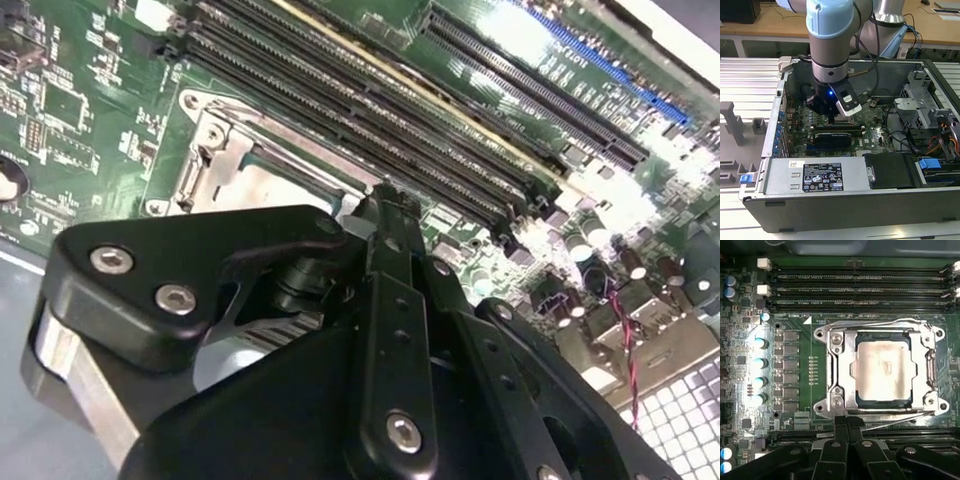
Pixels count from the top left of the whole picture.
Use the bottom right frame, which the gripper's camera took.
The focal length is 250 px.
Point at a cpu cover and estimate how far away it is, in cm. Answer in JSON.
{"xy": [848, 368], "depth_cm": 18.3}
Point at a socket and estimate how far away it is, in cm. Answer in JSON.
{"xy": [876, 325], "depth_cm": 19.3}
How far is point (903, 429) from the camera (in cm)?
18.4
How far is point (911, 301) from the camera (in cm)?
19.7
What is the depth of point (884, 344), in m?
0.184
